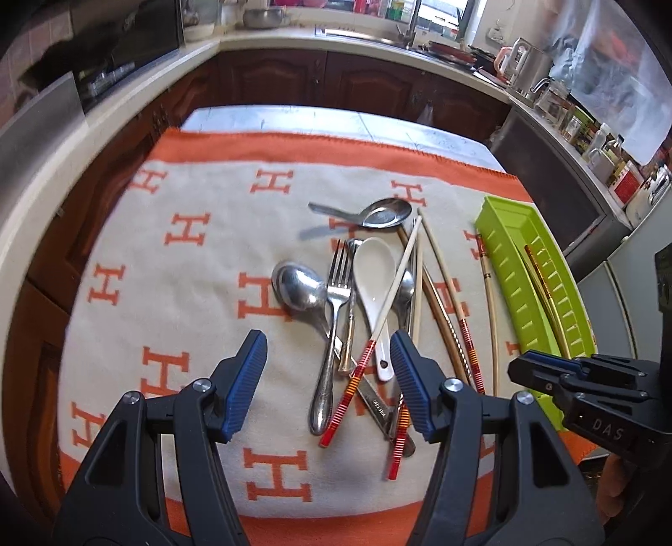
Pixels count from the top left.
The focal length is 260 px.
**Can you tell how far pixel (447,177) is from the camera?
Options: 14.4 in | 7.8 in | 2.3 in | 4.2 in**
14.4 in

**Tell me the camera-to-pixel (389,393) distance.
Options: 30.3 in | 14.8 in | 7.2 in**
7.2 in

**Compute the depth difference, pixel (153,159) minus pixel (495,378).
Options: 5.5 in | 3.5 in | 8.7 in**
3.5 in

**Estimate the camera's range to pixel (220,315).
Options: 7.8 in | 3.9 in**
7.8 in

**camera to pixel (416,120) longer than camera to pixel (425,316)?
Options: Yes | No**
Yes

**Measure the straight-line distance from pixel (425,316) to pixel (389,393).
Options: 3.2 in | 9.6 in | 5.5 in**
3.2 in

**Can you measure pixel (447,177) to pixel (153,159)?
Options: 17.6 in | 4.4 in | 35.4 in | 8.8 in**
17.6 in

